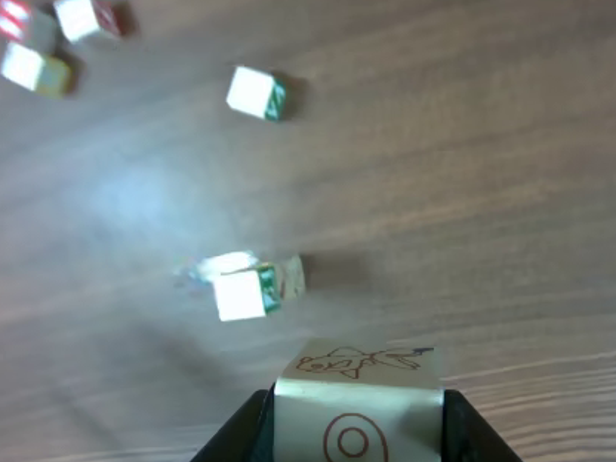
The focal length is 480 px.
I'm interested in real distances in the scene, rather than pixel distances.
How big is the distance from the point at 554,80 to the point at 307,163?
19.3 cm

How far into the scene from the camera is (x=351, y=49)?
36.9 centimetres

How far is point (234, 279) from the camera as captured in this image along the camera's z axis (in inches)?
12.21

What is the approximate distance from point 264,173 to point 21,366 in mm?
302

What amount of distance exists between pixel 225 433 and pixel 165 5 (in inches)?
16.33

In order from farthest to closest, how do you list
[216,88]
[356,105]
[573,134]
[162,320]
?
1. [162,320]
2. [216,88]
3. [356,105]
4. [573,134]

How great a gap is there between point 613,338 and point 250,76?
1.075 ft

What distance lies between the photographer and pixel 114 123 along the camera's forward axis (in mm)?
432

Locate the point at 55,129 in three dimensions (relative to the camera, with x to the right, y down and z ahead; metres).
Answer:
(-0.221, -0.090, 0.450)

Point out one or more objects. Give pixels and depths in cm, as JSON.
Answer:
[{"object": "clamped cube", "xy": [356, 449], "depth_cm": 8.6}]

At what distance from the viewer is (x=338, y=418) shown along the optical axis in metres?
0.086

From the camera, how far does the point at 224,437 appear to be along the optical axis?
73 millimetres

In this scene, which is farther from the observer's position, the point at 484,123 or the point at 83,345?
the point at 83,345

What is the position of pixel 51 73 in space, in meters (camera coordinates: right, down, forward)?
(-0.214, -0.133, 0.427)

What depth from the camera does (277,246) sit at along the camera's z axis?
396 millimetres

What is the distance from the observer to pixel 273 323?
40.1 centimetres

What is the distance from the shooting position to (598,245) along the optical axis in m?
0.324
